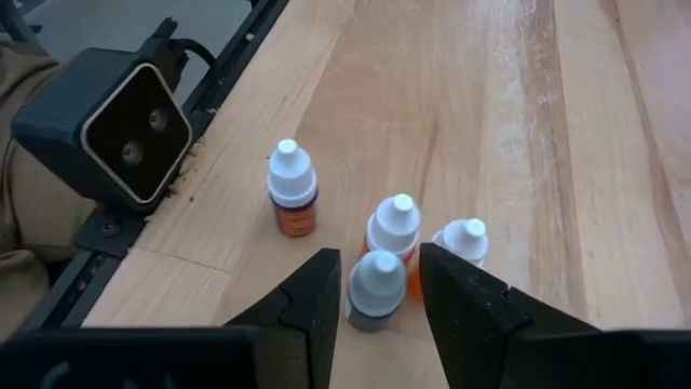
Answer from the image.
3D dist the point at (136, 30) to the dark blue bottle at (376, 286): 168.6 centimeters
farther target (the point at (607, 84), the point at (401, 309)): The point at (607, 84)
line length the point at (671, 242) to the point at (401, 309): 12.6 centimeters
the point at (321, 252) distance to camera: 9.8 centimeters
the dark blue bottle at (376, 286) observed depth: 9.8 centimeters
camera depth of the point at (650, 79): 21.4 centimeters
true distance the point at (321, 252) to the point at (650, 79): 24.2 centimeters
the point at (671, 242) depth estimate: 15.4 centimeters
